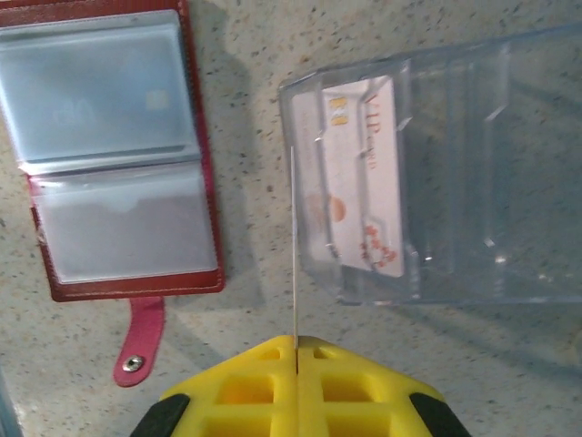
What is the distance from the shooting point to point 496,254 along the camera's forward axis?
0.202 metres

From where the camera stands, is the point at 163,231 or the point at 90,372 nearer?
the point at 163,231

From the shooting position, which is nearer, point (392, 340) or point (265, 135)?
point (265, 135)

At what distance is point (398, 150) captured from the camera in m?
0.145

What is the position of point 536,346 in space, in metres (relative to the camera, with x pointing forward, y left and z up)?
(0.217, -0.150, -0.077)

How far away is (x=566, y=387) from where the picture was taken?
0.734 ft

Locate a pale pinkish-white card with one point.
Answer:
[364, 173]

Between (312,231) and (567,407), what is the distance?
205 mm

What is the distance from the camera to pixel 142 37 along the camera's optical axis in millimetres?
167

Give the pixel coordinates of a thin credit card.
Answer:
(296, 273)

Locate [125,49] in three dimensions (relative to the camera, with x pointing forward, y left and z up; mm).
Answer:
(168, 80, 82)

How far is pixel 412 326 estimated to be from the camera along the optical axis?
0.215 metres

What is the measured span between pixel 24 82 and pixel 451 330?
0.880 feet

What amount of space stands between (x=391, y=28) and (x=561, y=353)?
0.216 meters

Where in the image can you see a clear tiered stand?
(455, 173)

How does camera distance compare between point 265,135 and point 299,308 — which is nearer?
point 265,135

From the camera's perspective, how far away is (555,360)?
0.219 m

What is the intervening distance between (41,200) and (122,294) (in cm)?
6.7

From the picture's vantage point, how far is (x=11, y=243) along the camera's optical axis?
0.208 m

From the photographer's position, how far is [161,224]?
0.638 ft
